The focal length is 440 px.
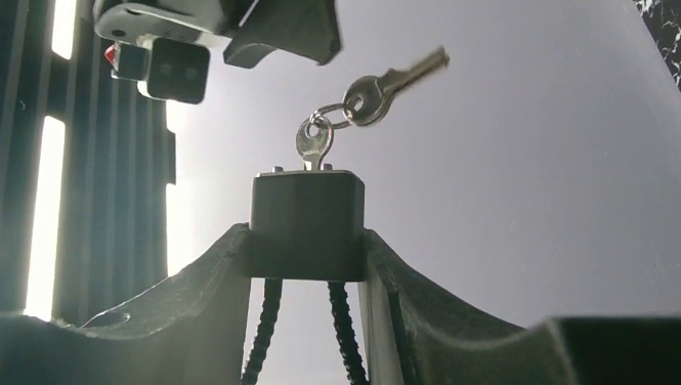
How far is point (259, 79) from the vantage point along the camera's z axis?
102.5 centimetres

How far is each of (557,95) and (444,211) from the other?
286 mm

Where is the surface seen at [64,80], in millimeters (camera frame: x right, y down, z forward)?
(-1482, -601, 2251)

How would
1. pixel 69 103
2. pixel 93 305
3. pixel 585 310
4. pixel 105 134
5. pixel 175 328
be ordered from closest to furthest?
1. pixel 175 328
2. pixel 585 310
3. pixel 93 305
4. pixel 69 103
5. pixel 105 134

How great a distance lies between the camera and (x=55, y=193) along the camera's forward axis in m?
2.037

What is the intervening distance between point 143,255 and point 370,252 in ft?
8.730

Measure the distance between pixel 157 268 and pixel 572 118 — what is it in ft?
7.887

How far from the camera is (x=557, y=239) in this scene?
746 mm

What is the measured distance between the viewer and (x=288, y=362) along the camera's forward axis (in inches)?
33.26

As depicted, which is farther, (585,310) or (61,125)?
(61,125)

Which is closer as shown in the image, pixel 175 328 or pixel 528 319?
pixel 175 328

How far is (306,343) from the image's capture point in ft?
2.766

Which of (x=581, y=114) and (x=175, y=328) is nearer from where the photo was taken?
(x=175, y=328)

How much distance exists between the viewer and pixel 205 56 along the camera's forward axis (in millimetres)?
300

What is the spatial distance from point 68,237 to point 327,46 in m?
2.278

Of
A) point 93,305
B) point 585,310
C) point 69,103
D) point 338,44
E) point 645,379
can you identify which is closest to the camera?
point 645,379

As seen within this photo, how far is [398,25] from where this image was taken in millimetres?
945

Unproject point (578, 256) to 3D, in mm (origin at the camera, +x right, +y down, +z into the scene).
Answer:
(377, 102, 730)

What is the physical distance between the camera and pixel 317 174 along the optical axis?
0.131 m

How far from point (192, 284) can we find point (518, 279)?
2.428 feet

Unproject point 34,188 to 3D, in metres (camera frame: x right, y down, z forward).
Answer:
(-1.412, -0.016, 1.938)

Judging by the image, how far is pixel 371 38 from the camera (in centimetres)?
95.7

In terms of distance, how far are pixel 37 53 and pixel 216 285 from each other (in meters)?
2.648
